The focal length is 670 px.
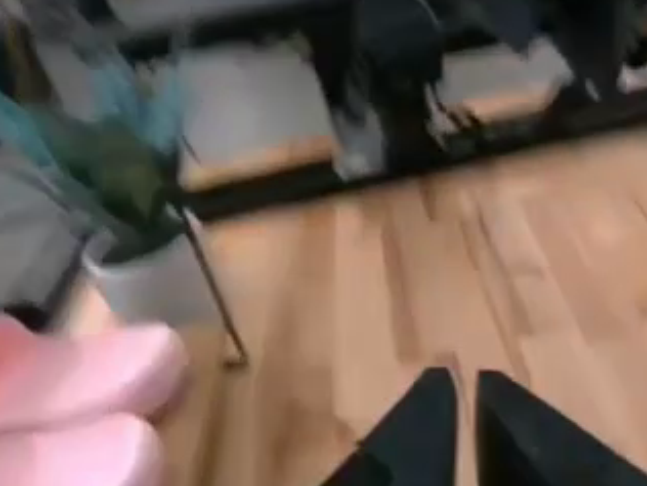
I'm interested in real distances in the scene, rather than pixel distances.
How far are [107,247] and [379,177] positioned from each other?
0.931ft

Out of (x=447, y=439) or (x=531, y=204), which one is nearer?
(x=447, y=439)

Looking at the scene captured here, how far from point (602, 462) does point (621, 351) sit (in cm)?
38.5

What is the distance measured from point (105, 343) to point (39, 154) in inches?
5.73

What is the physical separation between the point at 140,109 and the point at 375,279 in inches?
8.81

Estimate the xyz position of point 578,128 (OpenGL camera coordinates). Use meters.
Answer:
(0.263, 0.118, -0.665)

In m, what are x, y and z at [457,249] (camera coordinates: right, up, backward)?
(0.116, -0.006, -0.561)

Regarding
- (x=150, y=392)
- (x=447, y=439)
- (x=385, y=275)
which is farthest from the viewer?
(x=385, y=275)

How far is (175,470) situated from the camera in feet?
1.235

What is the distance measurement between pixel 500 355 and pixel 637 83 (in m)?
0.423

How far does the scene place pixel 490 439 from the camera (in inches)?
3.35

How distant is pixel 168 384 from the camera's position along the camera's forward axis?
408mm

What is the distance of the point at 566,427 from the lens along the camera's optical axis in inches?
3.04

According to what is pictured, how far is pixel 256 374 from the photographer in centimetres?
49.7

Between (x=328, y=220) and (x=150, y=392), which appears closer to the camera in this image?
(x=150, y=392)

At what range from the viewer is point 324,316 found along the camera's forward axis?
1.751ft

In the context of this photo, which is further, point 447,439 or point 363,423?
point 363,423

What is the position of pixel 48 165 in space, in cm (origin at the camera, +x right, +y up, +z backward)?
(-19.1, 5.3, -49.4)

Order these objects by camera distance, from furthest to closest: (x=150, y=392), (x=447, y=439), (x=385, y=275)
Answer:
(x=385, y=275) > (x=150, y=392) > (x=447, y=439)

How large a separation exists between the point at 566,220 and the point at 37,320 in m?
0.480

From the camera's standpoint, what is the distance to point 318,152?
29.12 inches

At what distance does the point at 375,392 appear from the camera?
0.446 m

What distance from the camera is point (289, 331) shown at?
53.0 centimetres
